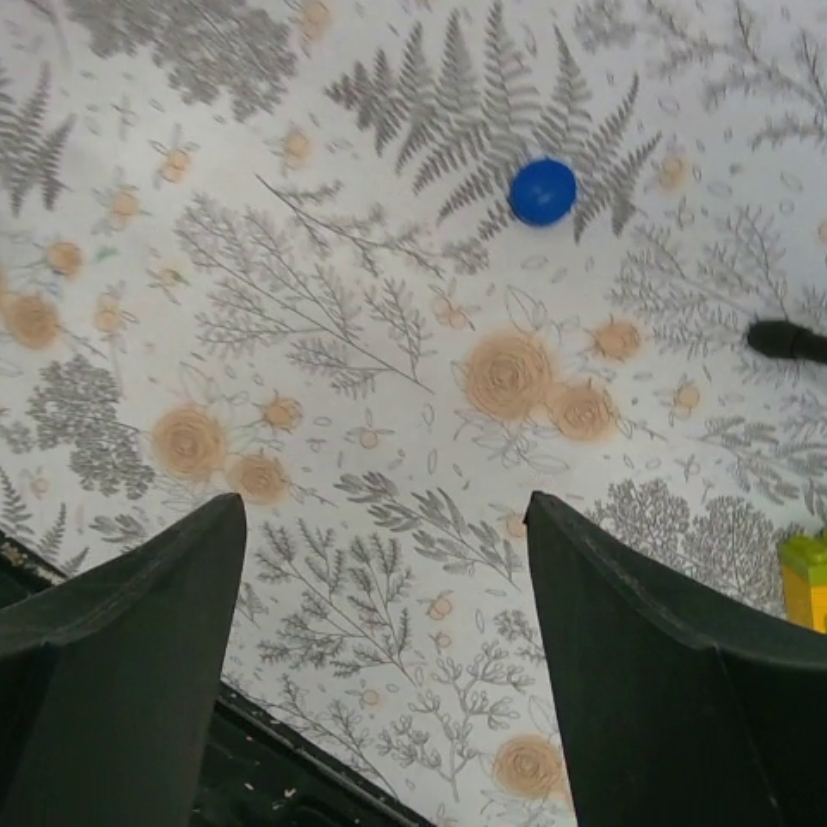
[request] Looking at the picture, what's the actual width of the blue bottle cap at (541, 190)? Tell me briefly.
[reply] Somewhere near 3.0cm.
